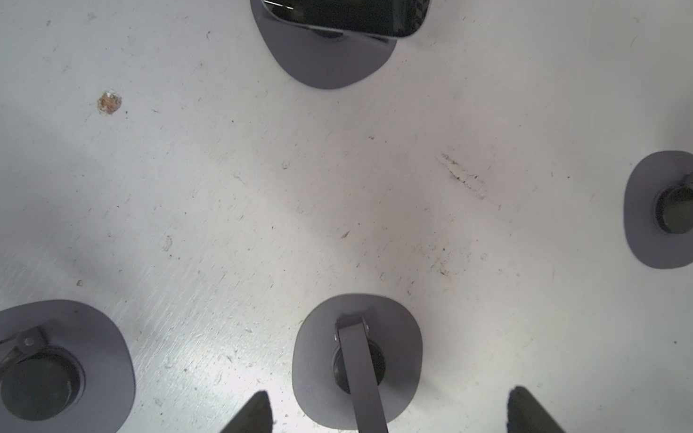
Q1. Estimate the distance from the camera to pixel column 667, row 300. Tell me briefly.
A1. Roughly 21.5 centimetres from the viewpoint.

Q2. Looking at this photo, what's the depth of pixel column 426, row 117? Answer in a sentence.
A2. The depth is 20.0 centimetres.

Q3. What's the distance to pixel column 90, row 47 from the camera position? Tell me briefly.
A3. Depth: 18.7 centimetres.

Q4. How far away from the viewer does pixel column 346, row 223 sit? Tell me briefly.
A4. Close to 19.8 centimetres.

